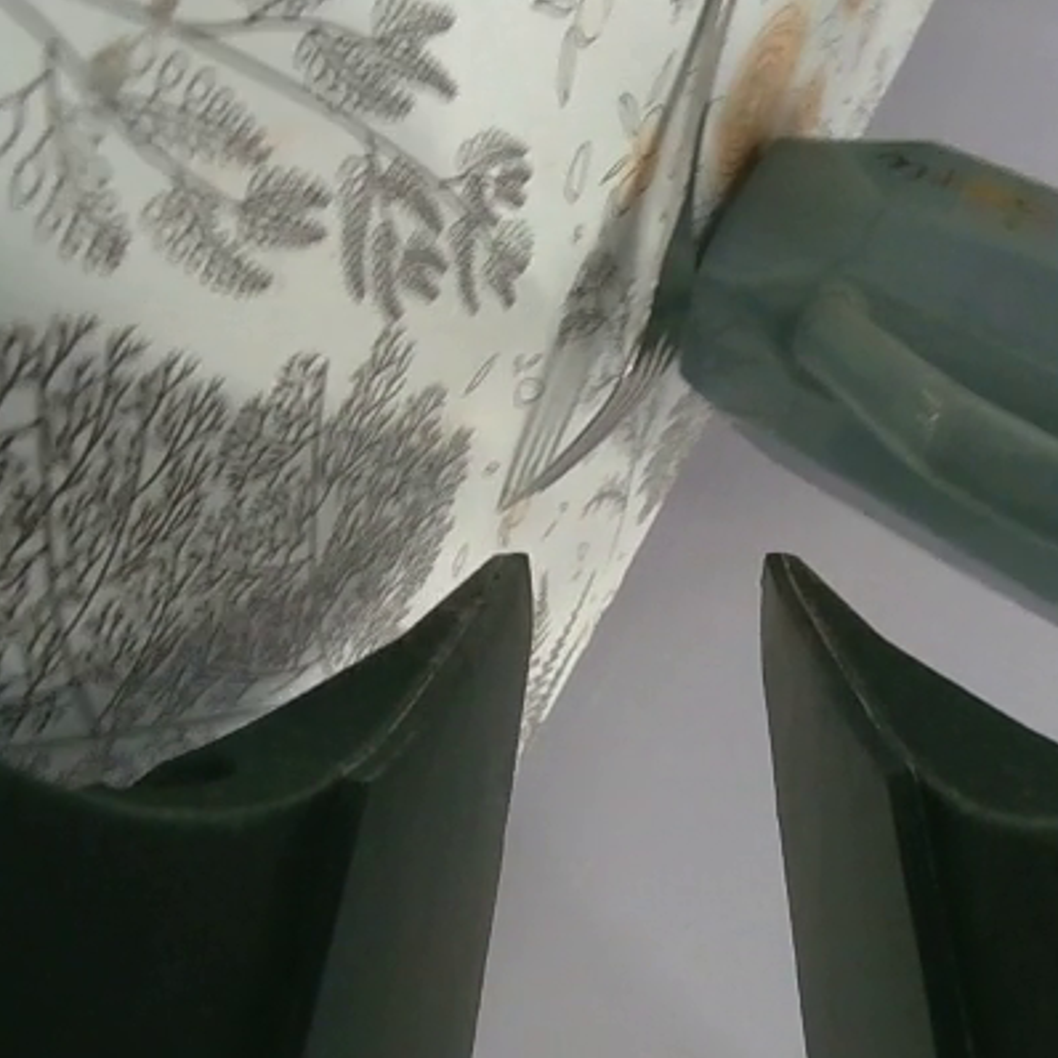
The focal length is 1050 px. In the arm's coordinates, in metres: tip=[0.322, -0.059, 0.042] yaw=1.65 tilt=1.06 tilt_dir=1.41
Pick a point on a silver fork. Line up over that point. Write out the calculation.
Silver fork: at (540, 458)
Spot straight below the gripper: (452, 471)
Offset right in the image ≈ 0.020 m
Offset up in the image ≈ -0.030 m
Image right, in the arm's axes = (cos(yaw), sin(yaw)) = (cos(1.65), sin(1.65)) = (-0.079, 0.997)
Image up, in the arm's axes = (-sin(yaw), cos(yaw)) = (-0.997, -0.079)
Move = offset right × image right + offset up × image up = 0.020 × (-0.079, 0.997) + (-0.030) × (-0.997, -0.079) = (0.028, 0.022) m
Target = tip + move = (0.322, -0.059) + (0.028, 0.022) = (0.350, -0.037) m
Length of the move = √(0.028² + 0.022²) = 0.036 m
Lined up before moving (within 0.02 m)? 0.036 ≥ 0.02, so no
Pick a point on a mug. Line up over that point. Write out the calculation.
Mug: at (1043, 384)
Spot straight below the gripper: (452, 471)
Offset right in the image ≈ 0.072 m
Offset up in the image ≈ -0.017 m (measured in the arm's xy plane; from this camera angle, the point appears above the landing spot)
Image right, in the arm's axes = (cos(yaw), sin(yaw)) = (cos(1.65), sin(1.65)) = (-0.079, 0.997)
Image up, in the arm's axes = (-sin(yaw), cos(yaw)) = (-0.997, -0.079)
Move = offset right × image right + offset up × image up = 0.072 × (-0.079, 0.997) + (-0.017) × (-0.997, -0.079) = (0.011, 0.073) m
Target = tip + move = (0.322, -0.059) + (0.011, 0.073) = (0.333, 0.014) m
Length of the move = √(0.011² + 0.073²) = 0.074 m
Lined up before moving (within 0.02 m)? 0.074 ≥ 0.02, so no
